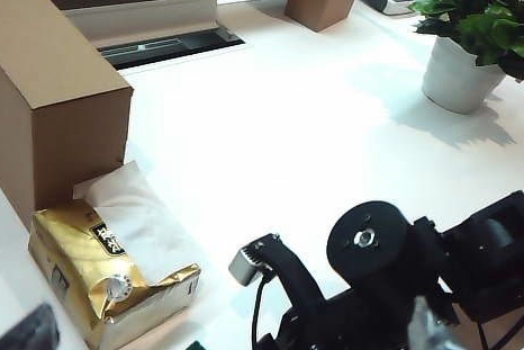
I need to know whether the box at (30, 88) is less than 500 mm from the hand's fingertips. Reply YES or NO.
YES.
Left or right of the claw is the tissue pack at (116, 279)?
Left.
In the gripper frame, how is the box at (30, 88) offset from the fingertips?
204 mm left, 107 mm down and 321 mm forward.
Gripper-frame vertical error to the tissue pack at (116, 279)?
252 mm down.
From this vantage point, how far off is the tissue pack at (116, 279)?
436 mm.
